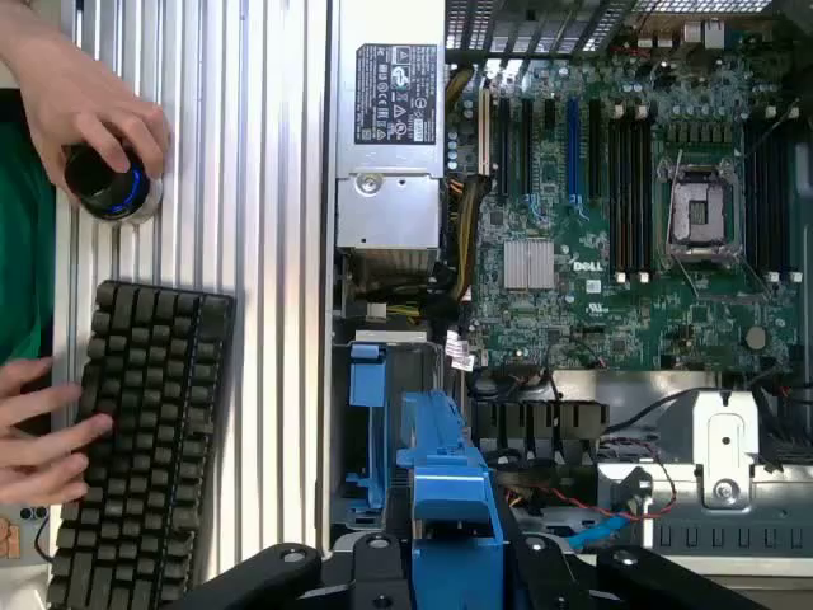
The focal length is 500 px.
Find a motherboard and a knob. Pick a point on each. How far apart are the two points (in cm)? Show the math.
Motherboard: at (610, 189), depth ~ 44.5 cm
Knob: at (112, 187), depth ~ 41.5 cm
Gap across the image ~ 42.9 cm
Depth gap = 44.5 - 41.5 = 3.0 cm
Total distance = sqrt(gap across the image**2 + depth gap**2) = sqrt(42.9**2 + 3.0**2) = 43.0 cm
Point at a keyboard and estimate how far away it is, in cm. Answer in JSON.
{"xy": [141, 432], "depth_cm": 43.4}
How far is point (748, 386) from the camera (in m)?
0.444
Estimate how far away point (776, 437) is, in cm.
42.8
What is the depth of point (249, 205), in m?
0.477
